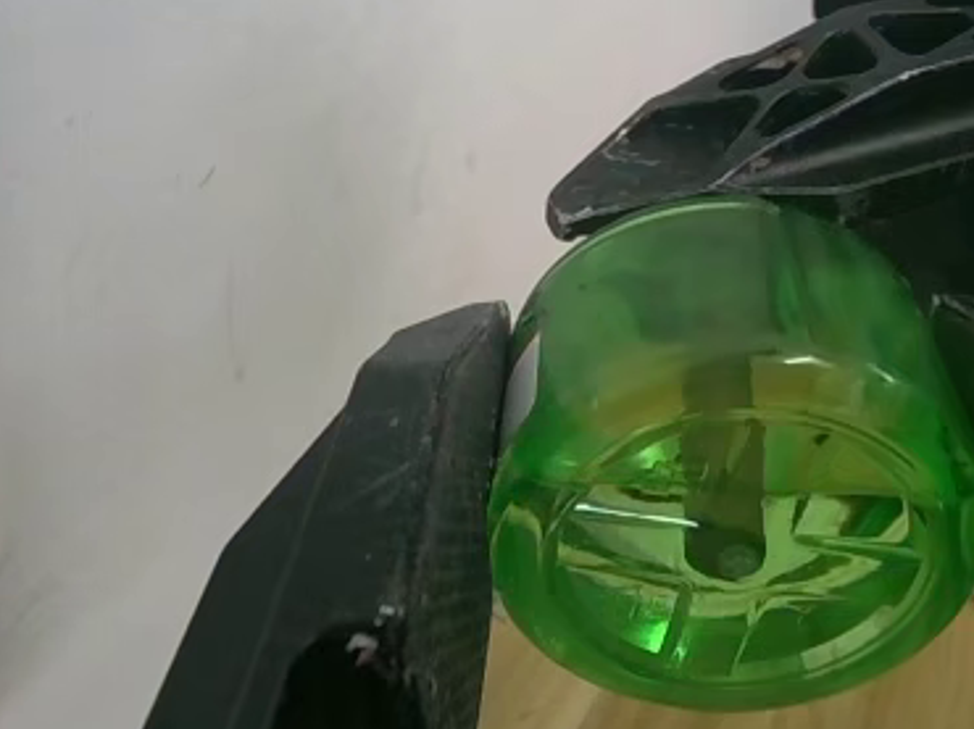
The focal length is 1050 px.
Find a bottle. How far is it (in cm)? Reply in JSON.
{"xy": [741, 506], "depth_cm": 8.4}
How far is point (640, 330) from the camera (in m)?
0.085
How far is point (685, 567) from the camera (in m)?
0.087
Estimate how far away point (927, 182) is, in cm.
10.5
